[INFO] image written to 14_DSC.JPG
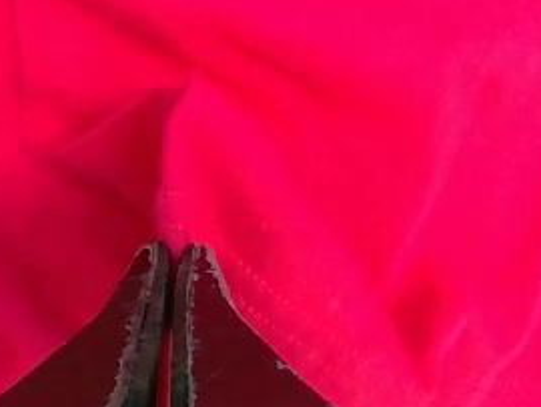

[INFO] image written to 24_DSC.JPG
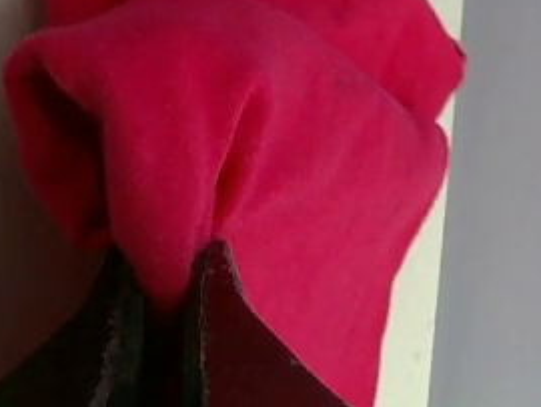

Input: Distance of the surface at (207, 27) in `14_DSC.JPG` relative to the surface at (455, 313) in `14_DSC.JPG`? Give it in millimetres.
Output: 101
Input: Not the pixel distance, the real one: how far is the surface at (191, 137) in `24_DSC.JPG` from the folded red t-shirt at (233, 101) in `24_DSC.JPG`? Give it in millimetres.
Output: 12
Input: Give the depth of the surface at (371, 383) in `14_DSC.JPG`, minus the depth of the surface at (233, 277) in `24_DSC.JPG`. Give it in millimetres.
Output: 78
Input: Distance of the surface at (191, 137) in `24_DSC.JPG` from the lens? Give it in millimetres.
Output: 126
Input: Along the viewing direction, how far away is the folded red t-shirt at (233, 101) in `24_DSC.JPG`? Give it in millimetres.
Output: 134
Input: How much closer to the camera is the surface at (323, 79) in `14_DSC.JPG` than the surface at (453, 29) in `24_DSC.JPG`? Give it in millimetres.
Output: 181
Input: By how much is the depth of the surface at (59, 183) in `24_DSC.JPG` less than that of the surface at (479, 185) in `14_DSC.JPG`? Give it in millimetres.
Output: 85
